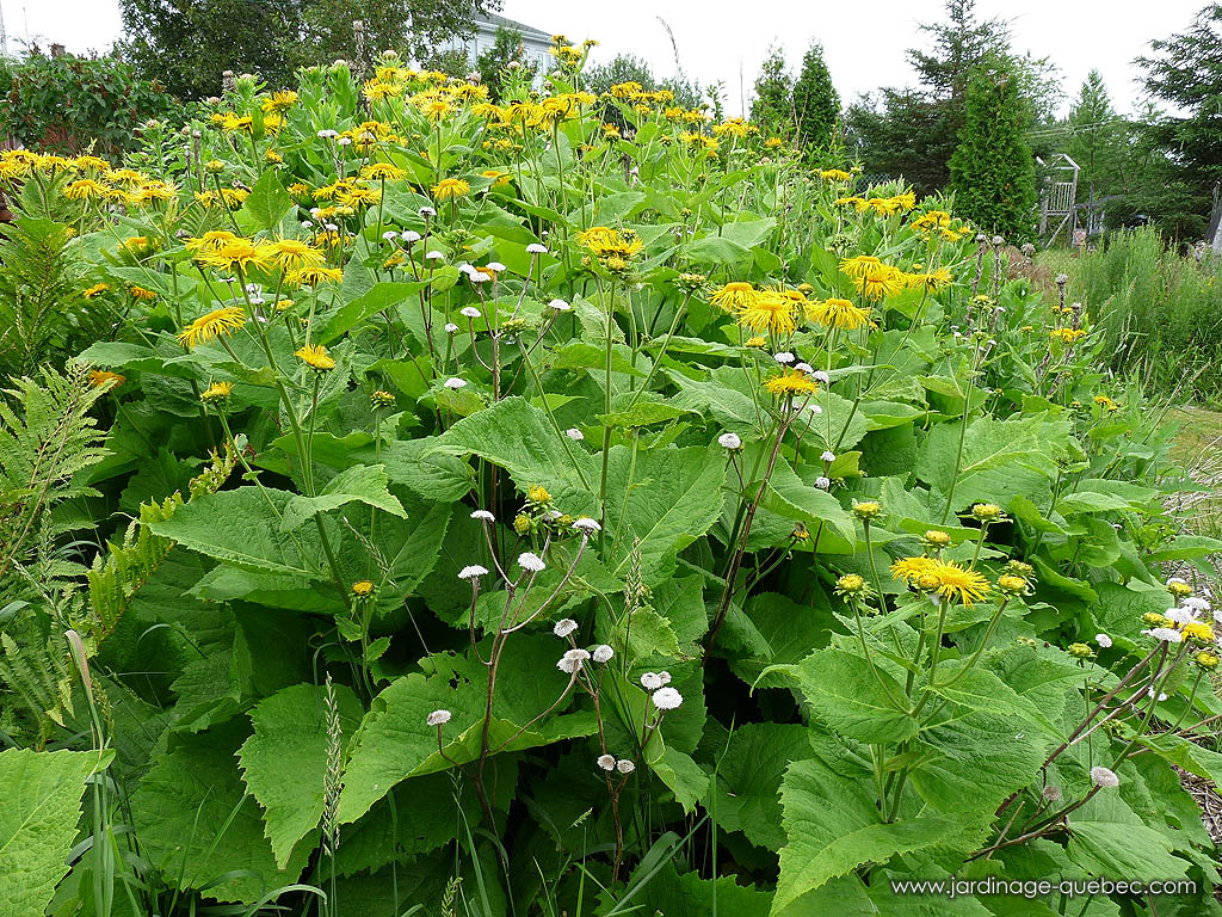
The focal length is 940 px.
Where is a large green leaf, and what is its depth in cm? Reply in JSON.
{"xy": [464, 697], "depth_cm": 84.3}
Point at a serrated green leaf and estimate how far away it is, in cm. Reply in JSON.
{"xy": [294, 761], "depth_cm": 80.8}
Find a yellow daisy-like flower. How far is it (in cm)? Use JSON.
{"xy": [943, 578], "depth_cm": 69.0}
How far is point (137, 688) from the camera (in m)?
0.95
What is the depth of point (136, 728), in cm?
90.0
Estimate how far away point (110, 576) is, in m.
0.78
